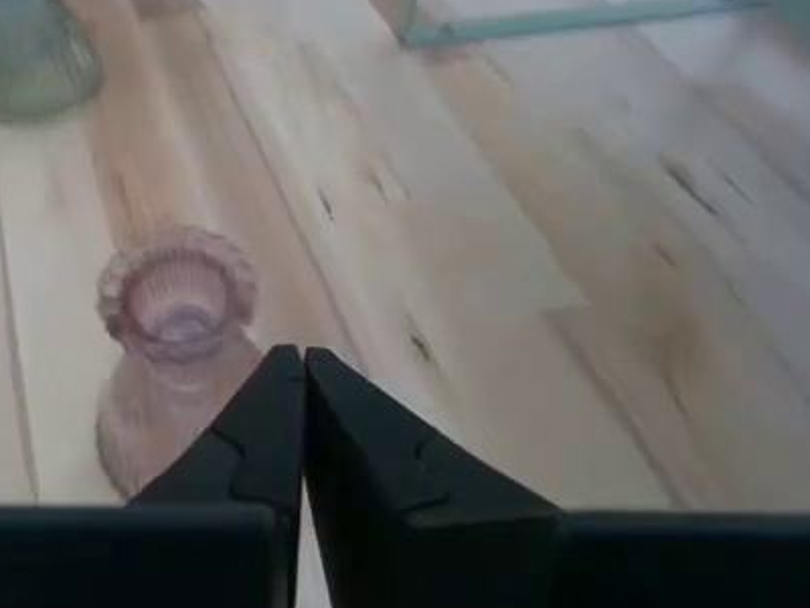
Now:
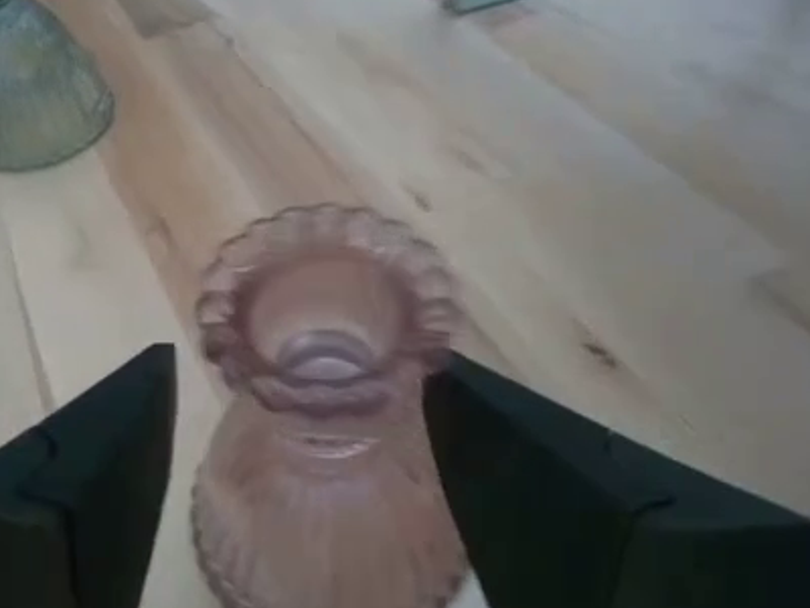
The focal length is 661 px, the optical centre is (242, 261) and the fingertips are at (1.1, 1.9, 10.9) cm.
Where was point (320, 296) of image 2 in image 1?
[186, 282]
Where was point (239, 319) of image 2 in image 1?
[130, 288]
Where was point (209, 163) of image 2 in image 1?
[169, 140]
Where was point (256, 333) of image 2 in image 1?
[139, 299]
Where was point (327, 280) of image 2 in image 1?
[191, 272]
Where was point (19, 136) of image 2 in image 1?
[16, 94]
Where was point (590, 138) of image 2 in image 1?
[473, 180]
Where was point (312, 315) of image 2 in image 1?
[180, 295]
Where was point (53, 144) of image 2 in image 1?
[44, 104]
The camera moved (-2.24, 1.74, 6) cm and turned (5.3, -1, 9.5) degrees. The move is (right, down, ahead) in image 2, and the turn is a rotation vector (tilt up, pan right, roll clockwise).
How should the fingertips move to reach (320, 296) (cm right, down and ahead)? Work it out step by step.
Match in image 1: (186, 282)
Lens distortion: small
Without the rotation = (186, 282) rotated by (-5.3, 1, -9.5) degrees = (207, 351)
Parallax in x = 207 − 320 = -113 px
Pixels from centre = 207 − 242 = -35 px
Depth = (focal length × move right − pixels from centre × move ahead) ÷ parallax = (661 × (-2.24) − (-35) × 6) ÷ (-113) = (-1480.64 − (-210)) ÷ (-113) = -1270.64 ÷ (-113) = 11.2 cm
Right of the camera = (x − centre x) × depth ÷ focal length = (320 − 242) × 11.2 ÷ 661 = 1.3 cm
Down from the camera = (y − centre y) × depth ÷ focal length = (296 − 261) × 11.2 ÷ 661 = 0.6 cm
From the fingertips = (right, down, depth) − fingertips = (1.3, 0.6, 11.2) − (1.1, 1.9, 10.9) = (0.2, -1.3, 0.3) cm
Would closing now pinch that exact spot? maybe
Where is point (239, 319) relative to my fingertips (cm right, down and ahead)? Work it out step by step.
Match in image 1: (130, 288)
Lens distortion: small
Without the rotation = (130, 288) rotated by (-5.3, 1, -9.5) degrees = (152, 367)
Parallax in x = 152 − 239 = -87 px
Pixels from centre = 152 − 242 = -90 px
Depth = (focal length × move right − pixels from centre × move ahead) ÷ parallax = (661 × (-2.24) − (-90) × 6) ÷ (-87) = (-1480.64 − (-540)) ÷ (-87) = -940.64 ÷ (-87) = 10.8 cm
Right of the camera = (x − centre x) × depth ÷ focal length = (239 − 242) × 10.8 ÷ 661 = 0.0 cm
Down from the camera = (y − centre y) × depth ÷ focal length = (319 − 261) × 10.8 ÷ 661 = 0.9 cm
From the fingertips = (right, down, depth) − fingertips = (0.0, 0.9, 10.8) − (1.1, 1.9, 10.9) = (-1.1, -1.0, -0.1) cm
Would closing now pinch that exact spot? yes
